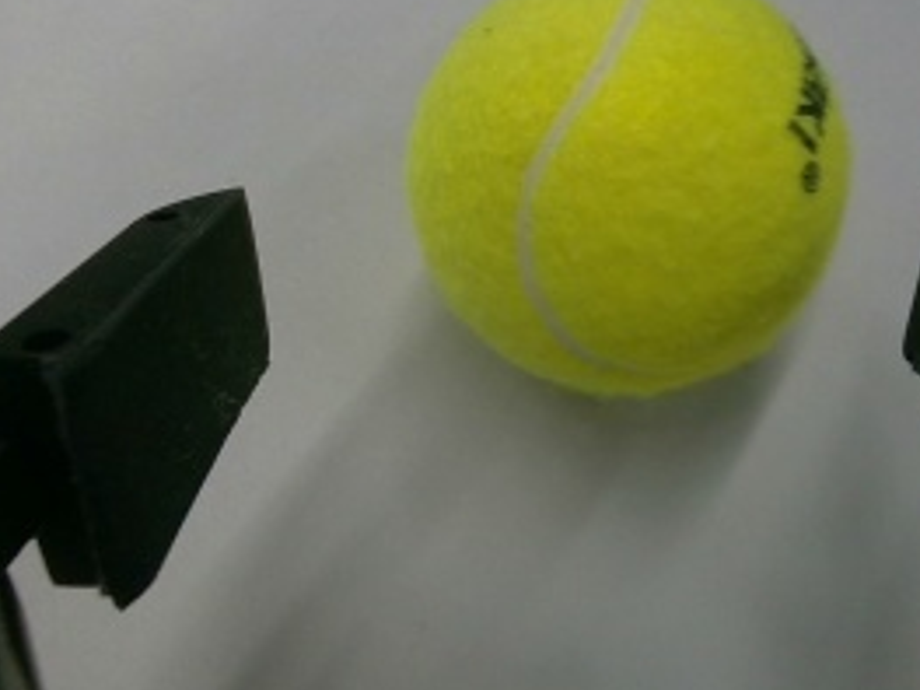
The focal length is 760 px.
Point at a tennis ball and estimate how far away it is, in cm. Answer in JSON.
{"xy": [627, 162], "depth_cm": 9.1}
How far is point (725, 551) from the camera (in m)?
0.129
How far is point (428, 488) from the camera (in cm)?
13.0
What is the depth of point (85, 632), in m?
0.116
